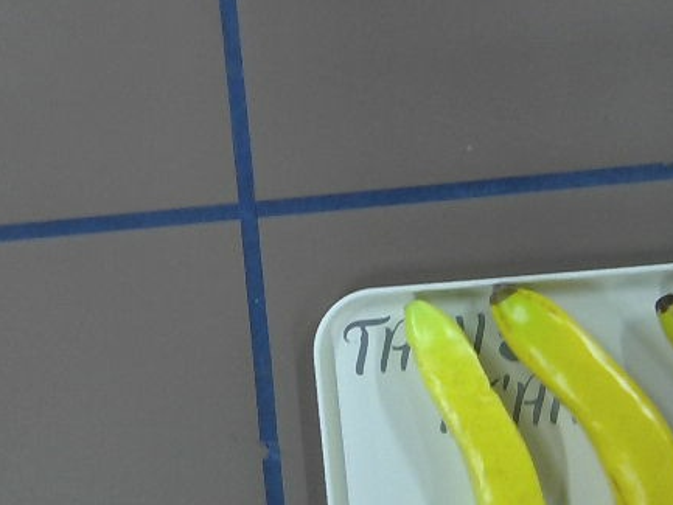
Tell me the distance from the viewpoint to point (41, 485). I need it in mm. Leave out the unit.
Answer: 407
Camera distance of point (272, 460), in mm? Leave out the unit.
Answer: 409
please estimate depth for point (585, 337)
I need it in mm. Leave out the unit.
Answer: 382
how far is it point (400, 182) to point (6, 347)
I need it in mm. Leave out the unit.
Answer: 243
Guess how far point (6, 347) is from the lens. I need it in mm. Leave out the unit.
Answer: 406
